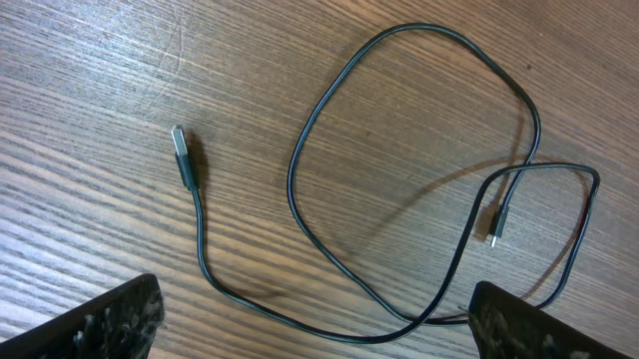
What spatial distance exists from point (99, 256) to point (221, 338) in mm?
79

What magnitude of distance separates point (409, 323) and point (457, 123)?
0.13 metres

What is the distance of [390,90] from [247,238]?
116 millimetres

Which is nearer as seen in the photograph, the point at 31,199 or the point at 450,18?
the point at 31,199

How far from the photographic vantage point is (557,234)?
0.725 ft

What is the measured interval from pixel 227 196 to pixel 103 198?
2.38 inches

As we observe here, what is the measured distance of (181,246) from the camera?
0.565 ft

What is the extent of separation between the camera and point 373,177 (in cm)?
18.9

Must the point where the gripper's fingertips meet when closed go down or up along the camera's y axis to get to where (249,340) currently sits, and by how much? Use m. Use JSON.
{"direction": "down", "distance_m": 0.059}

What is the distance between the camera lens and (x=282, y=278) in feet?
0.61

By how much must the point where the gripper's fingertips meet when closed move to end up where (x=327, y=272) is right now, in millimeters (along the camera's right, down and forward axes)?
(6, 21, 95)

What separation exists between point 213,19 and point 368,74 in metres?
0.09

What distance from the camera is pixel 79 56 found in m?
0.15

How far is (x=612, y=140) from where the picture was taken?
0.722ft

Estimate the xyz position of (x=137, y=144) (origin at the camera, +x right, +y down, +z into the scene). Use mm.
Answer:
(-92, -18, 161)

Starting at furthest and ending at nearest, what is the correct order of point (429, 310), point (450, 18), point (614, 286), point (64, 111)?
point (614, 286)
point (429, 310)
point (450, 18)
point (64, 111)

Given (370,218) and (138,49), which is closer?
(138,49)

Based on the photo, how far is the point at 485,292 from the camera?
0.09 meters

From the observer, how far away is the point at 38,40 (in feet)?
0.48

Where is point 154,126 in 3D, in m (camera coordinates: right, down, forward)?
(-0.083, -0.027, 0.162)

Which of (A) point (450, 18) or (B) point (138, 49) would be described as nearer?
(B) point (138, 49)

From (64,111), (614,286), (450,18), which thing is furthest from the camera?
(614,286)

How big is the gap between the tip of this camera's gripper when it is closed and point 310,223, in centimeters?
9.0

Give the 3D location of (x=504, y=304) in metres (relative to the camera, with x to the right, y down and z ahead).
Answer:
(0.045, 0.031, 0.079)

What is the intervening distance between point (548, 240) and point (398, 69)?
0.16 meters

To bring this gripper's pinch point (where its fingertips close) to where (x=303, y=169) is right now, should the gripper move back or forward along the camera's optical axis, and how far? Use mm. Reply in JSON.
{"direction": "forward", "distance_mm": 85}

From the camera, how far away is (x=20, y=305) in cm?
16.1
